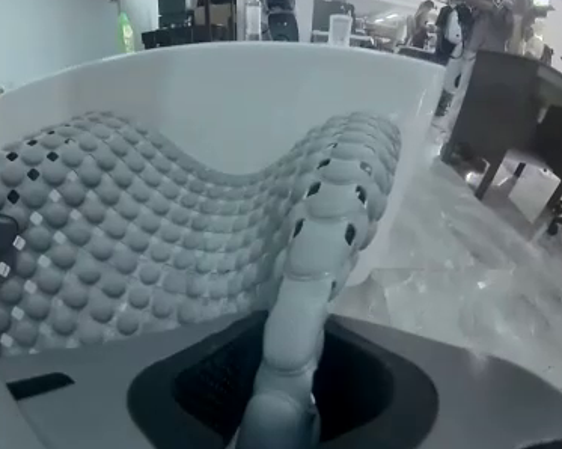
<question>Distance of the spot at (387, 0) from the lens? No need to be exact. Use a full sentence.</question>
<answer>In camera coordinates, the spot at (387, 0) has a depth of 297 cm.</answer>
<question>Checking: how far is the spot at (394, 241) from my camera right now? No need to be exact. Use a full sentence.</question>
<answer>From the viewpoint of this photo, the spot at (394, 241) is 74 cm away.</answer>
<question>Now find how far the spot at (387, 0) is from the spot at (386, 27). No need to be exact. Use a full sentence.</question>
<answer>The real-world distance between the spot at (386, 27) and the spot at (387, 0) is approximately 58 cm.</answer>
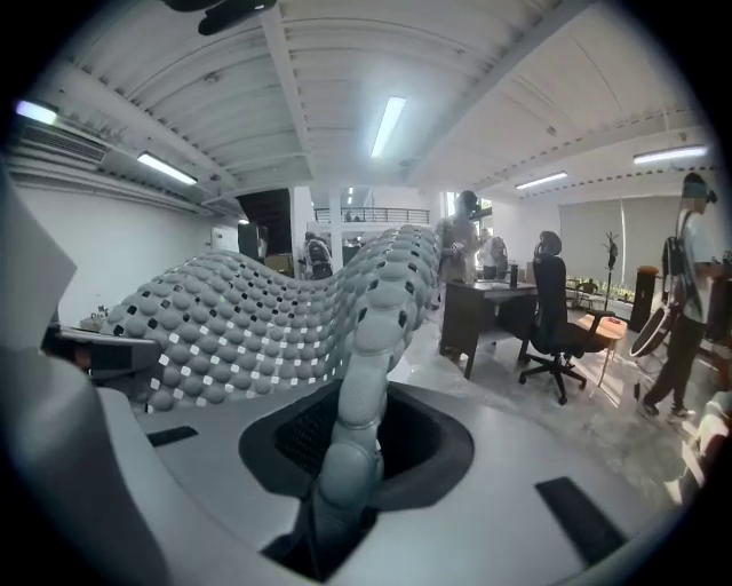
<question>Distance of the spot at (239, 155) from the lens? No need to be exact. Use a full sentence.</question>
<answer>In camera coordinates, the spot at (239, 155) has a depth of 179 cm.</answer>
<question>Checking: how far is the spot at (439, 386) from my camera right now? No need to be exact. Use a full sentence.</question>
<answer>From the viewpoint of this photo, the spot at (439, 386) is 117 cm away.</answer>
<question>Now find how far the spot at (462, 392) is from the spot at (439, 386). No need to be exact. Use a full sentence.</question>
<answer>The real-world distance between the spot at (439, 386) and the spot at (462, 392) is approximately 18 cm.</answer>
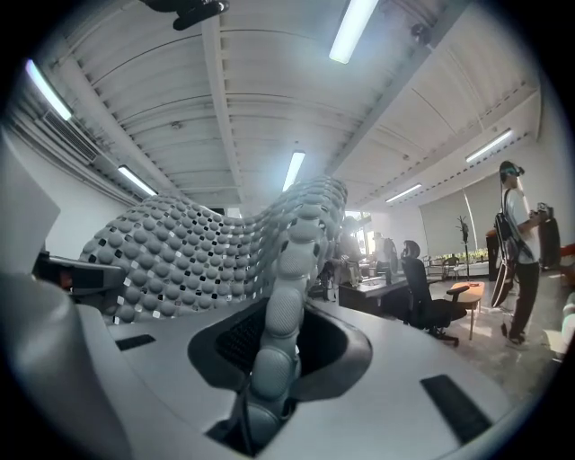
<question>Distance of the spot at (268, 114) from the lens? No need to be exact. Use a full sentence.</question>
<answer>In camera coordinates, the spot at (268, 114) has a depth of 135 cm.</answer>
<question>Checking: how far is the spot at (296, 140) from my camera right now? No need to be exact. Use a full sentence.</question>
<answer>From the viewpoint of this photo, the spot at (296, 140) is 181 cm away.</answer>
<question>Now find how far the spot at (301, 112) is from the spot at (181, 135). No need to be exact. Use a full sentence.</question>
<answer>The real-world distance between the spot at (181, 135) and the spot at (301, 112) is approximately 159 cm.</answer>
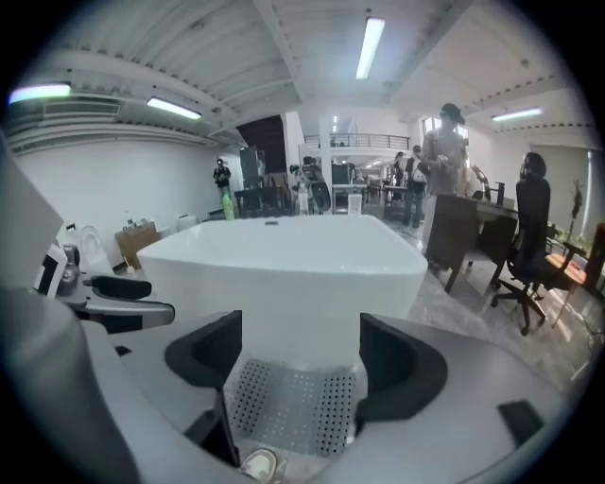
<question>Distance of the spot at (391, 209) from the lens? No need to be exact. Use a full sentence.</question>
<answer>In camera coordinates, the spot at (391, 209) has a depth of 301 cm.</answer>
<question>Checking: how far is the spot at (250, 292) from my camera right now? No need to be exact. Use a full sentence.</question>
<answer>From the viewpoint of this photo, the spot at (250, 292) is 40 cm away.</answer>
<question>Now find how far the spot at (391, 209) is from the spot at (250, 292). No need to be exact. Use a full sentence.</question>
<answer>The real-world distance between the spot at (250, 292) and the spot at (391, 209) is approximately 357 cm.</answer>
